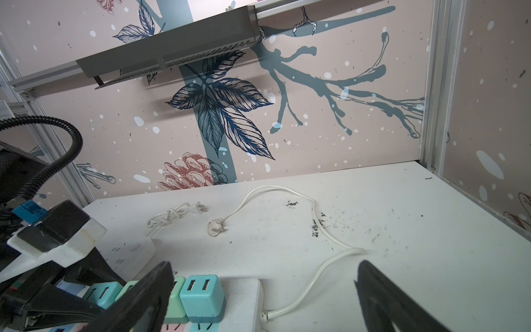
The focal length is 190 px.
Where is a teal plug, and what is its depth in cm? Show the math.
Position in the image: (202, 294)
Edge pixels: (180, 300), (225, 298)
Size in the image = sqrt((225 - 180)^2 + (300 - 298)^2) = 45 px
Physical size ≈ 5.1 cm
Distance = focal length * physical size / size in the image = 190 * 5.1 / 45 = 21.5 cm
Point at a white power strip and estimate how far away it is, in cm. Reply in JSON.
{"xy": [244, 291], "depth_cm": 24.6}
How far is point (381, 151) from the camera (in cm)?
54.4
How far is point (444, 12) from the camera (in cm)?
39.7
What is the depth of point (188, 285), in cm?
21.5
